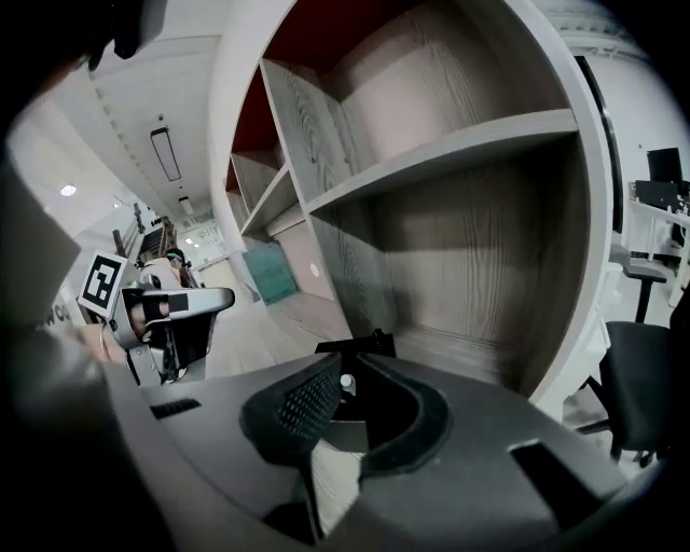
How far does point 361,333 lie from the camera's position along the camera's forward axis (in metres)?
0.278

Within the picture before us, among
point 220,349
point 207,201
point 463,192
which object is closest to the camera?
point 463,192

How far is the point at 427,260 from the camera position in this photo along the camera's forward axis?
0.815ft

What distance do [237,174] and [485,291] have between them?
2.021ft

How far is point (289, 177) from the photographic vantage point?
21.1cm

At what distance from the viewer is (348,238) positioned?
245 millimetres

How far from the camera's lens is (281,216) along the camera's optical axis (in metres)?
0.515

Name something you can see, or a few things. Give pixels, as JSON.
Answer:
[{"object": "black office chair", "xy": [642, 377]}, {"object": "desk", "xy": [431, 162]}]

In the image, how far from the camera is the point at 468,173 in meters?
0.152

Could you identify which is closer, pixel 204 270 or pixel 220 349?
pixel 220 349

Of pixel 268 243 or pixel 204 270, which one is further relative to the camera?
pixel 204 270

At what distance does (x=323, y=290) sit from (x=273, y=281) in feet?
0.901

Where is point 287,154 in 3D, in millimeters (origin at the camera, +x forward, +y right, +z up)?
(172, -78, 155)

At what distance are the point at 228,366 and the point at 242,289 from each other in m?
1.336

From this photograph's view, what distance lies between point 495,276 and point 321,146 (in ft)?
1.006

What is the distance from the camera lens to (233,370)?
32.6 centimetres

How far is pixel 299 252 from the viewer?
1.871ft

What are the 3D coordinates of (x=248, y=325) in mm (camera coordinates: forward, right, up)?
(546, -380, -184)
